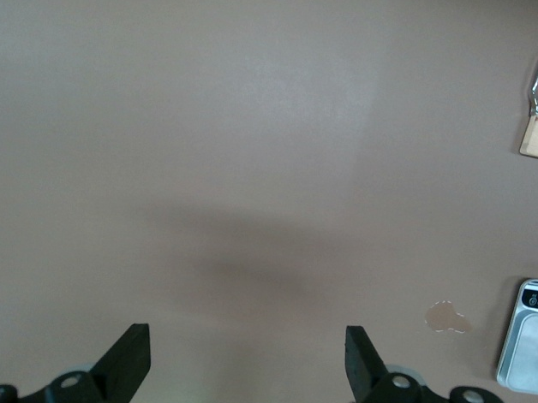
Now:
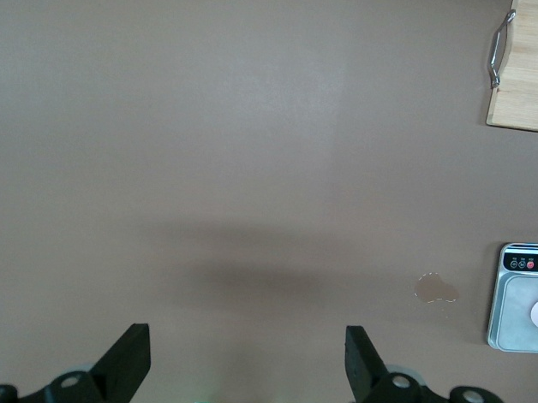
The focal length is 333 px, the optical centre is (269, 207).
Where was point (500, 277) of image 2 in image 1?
[517, 314]
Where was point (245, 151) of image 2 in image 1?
[264, 158]
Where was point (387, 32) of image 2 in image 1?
[426, 47]
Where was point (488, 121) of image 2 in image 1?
[522, 151]
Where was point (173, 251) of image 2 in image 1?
[179, 254]
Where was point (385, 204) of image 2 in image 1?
[404, 226]
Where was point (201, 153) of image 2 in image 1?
[218, 155]
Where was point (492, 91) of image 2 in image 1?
[529, 119]
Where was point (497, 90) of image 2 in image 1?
[535, 118]
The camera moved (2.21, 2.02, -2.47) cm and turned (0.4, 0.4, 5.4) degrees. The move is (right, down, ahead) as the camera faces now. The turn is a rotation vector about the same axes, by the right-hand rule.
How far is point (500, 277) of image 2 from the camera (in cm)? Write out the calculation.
Same point in image 1: (517, 314)
Lens distortion: small
With the camera's turn undone = (517, 314) rotated by (-0.4, -0.4, -5.4) degrees = (523, 292)
Parallax in x = 523 - 500 = 23 px
Pixels from centre = 523 - 269 = 254 px
Depth = (focal length * move right - pixels from centre * move ahead) / parallax = (333 * 2.21 - 254 * (-2.47)) / 23 = (735.93 - (-627.38)) / 23 = 1363.31 / 23 = 59.3 cm
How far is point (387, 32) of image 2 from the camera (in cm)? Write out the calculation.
Same point in image 1: (426, 47)
Lens distortion: small
With the camera's turn undone = (426, 47) rotated by (-0.4, -0.4, -5.4) degrees = (407, 36)
Parallax in x = 407 - 387 = 20 px
Pixels from centre = 407 - 269 = 138 px
Depth = (focal length * move right - pixels from centre * move ahead) / parallax = (333 * 2.21 - 138 * (-2.47)) / 20 = (735.93 - (-340.86)) / 20 = 1076.79 / 20 = 53.8 cm
